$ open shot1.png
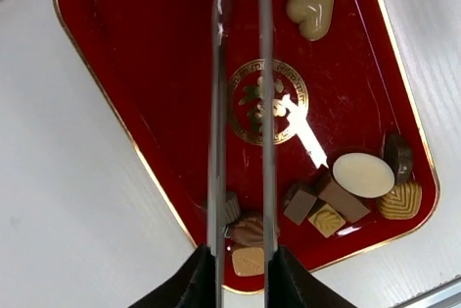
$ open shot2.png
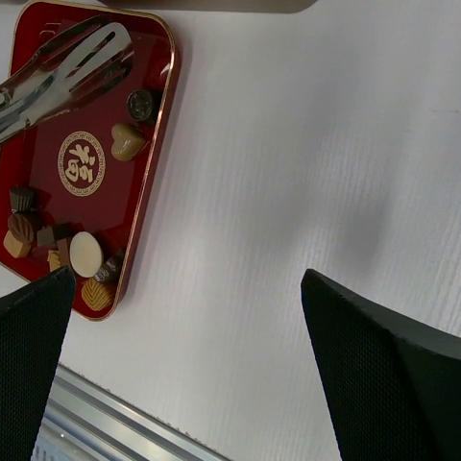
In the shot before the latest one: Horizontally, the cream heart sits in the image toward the right.
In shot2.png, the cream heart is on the left.
